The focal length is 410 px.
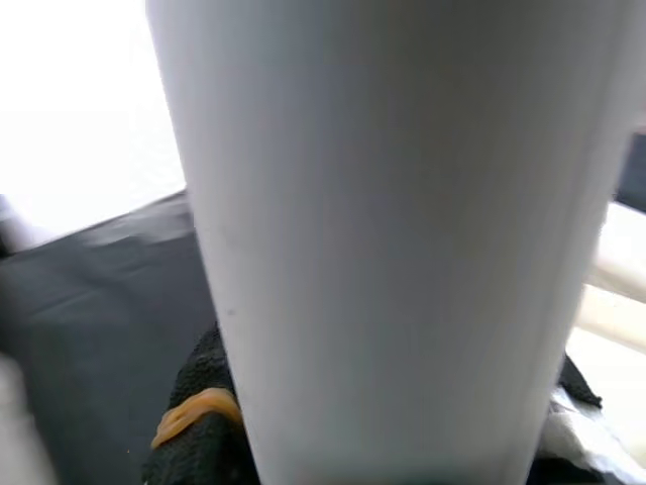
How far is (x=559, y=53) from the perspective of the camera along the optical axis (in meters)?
0.039

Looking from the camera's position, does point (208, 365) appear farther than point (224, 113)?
Yes

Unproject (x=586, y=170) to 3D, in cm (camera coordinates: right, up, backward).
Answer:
(3.0, 0.7, -4.5)

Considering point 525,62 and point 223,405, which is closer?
point 525,62

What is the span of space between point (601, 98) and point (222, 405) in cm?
6.5

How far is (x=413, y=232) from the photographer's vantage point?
0.045 m

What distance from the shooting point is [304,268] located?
0.159 feet

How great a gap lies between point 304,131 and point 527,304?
0.117 ft

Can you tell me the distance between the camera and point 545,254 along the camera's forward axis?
4.9 centimetres

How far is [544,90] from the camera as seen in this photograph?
0.040m

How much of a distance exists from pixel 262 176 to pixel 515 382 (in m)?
0.046

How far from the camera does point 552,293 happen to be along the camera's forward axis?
0.052 meters

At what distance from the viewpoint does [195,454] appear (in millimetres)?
61

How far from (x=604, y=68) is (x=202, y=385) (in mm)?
68

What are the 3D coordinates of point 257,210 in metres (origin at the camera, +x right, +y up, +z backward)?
(-0.008, 0.003, -0.048)

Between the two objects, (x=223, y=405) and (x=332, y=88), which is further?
(x=223, y=405)

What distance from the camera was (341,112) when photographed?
0.131 feet

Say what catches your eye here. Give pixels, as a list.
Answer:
- orange band (191, 413)
